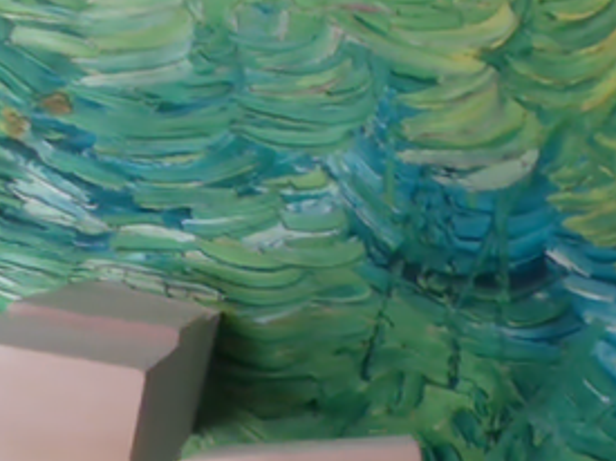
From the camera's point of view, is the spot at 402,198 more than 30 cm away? Yep
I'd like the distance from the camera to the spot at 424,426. 43.9 cm
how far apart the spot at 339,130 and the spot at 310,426 13.0 cm
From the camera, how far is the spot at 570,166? 43.6 cm
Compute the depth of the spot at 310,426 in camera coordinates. 44.0 cm
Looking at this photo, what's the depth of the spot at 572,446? 43.8 cm
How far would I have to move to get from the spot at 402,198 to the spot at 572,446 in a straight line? 13.2 cm
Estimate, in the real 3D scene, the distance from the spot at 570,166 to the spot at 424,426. 12.9 cm
